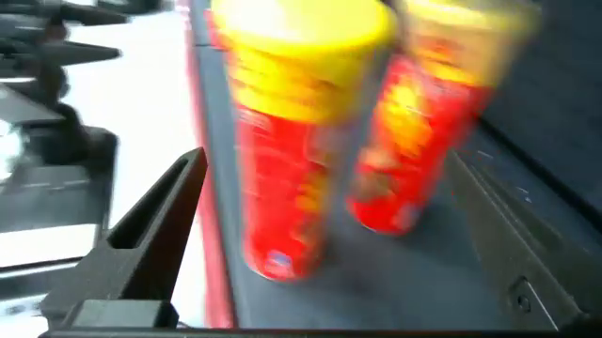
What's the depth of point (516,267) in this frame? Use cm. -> 8.2 centimeters
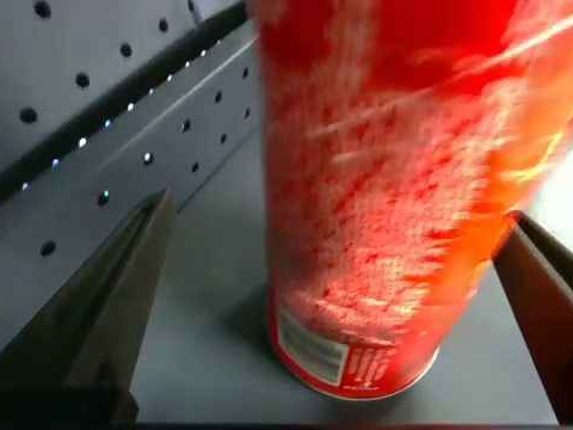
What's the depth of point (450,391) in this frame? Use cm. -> 13.9 centimeters
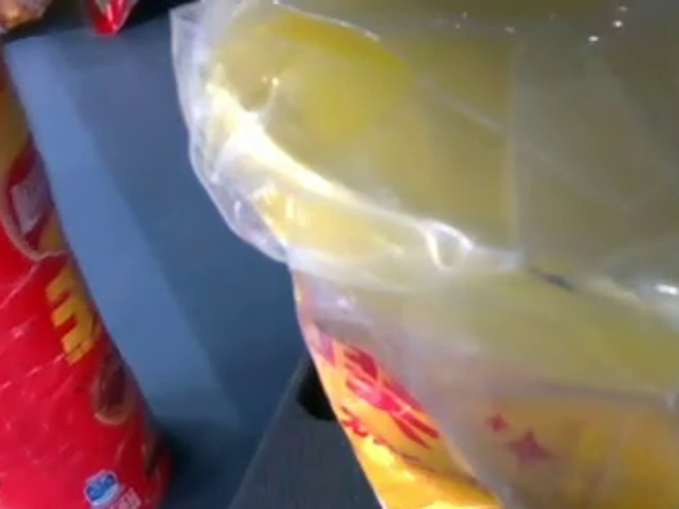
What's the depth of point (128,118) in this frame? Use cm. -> 48.6 centimeters
